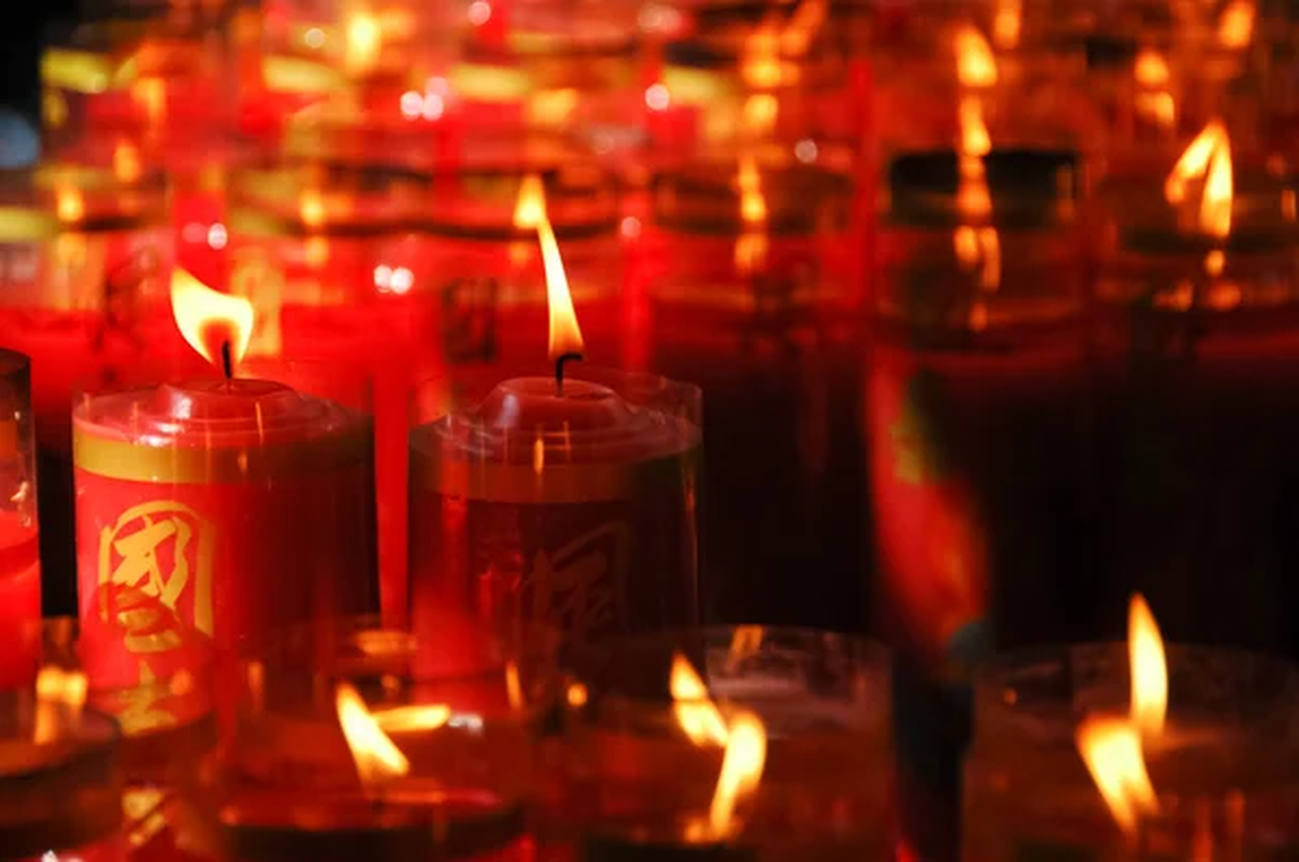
Kindly provide the distance between the gold band on candle located at (217, 458) and the short red candle located at (226, 503). Answer in millimetres. Leave out the unit. 10
Kindly provide the distance between the point at (345, 468) and the point at (100, 48). Answer in millimetres. Leave out the unit. 381
Kindly provide the distance between the point at (1012, 332) and the point at (589, 230). Answer in millimetres. Leave out the unit. 129
How far from the camera would you say the gold band on candle located at (217, 458) is? Answer in millimetres. Leave out the unit. 728
The point at (100, 48) is it farther from camera than the point at (345, 468)? Yes or no? yes
